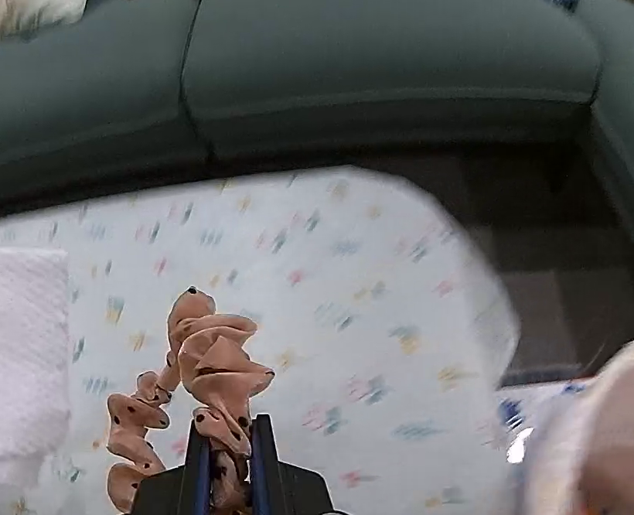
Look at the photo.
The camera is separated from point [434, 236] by 337 mm.
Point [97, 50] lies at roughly 706 mm from the camera.
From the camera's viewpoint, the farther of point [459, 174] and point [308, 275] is point [459, 174].
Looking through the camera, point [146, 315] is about 305 mm away.
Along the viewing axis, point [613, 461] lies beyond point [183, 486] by 244 mm.
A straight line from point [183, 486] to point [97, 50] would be 814 mm long.
